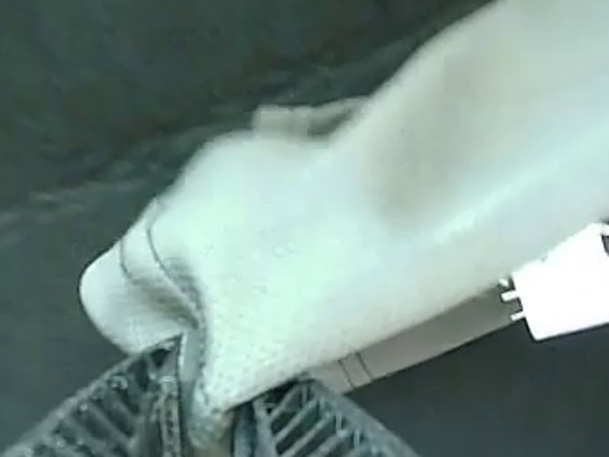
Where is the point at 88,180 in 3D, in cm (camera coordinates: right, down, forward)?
(-8.5, -1.9, 32.1)

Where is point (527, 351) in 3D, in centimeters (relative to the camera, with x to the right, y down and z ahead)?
(7.8, 4.3, 28.4)

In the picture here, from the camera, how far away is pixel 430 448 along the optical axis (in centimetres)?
29.1

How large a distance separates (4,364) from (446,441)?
0.589 ft

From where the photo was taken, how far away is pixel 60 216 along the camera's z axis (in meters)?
0.322

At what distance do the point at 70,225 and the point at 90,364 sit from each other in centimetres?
5.6

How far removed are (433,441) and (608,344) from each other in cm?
6.9

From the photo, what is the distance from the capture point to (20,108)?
0.323 m

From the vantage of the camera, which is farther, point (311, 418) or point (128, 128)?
point (128, 128)

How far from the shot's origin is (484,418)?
0.287 m

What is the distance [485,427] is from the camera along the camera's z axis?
286mm

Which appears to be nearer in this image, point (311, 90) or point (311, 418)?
point (311, 418)

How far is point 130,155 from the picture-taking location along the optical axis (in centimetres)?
32.1

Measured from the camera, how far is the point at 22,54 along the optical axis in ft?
1.056

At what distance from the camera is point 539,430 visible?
0.282 metres

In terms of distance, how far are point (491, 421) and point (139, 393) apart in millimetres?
197
